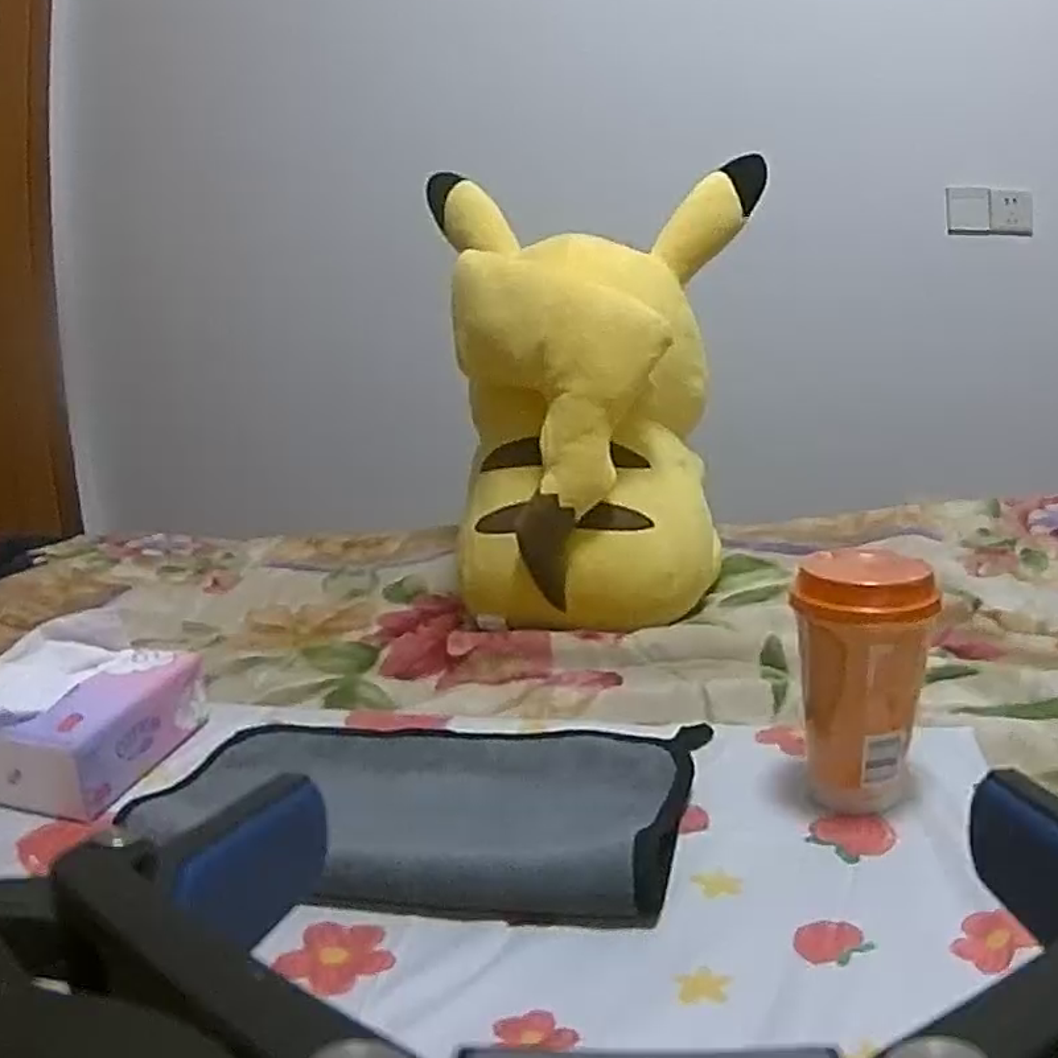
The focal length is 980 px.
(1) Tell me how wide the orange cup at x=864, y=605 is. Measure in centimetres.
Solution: 6.5 centimetres
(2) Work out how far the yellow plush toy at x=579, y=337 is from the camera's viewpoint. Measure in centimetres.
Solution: 79.6 centimetres
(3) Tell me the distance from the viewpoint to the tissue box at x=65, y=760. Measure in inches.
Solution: 19.4 inches
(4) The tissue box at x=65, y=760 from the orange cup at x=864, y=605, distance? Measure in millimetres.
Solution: 465 millimetres
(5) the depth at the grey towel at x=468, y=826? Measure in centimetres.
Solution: 49.4 centimetres
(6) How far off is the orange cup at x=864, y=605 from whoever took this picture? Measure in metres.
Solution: 0.491 metres
